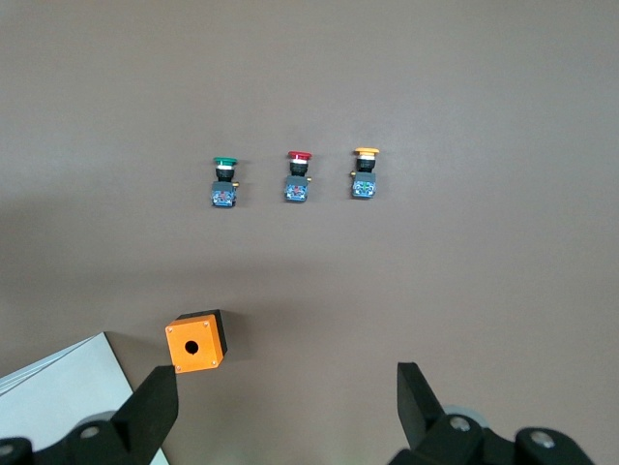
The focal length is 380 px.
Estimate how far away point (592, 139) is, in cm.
59.8
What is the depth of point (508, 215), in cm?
61.6
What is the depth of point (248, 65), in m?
0.602
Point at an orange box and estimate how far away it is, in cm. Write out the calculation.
Position in the image: (196, 338)
Edges: (168, 346), (224, 336)
Span in the image = √((224 - 168)² + (346 - 336)²) = 57 px
Actual span ≈ 8.9 cm
Distance from the camera = focal length × actual span / span in the image = 380 × 8.9 / 57 = 59.3 cm
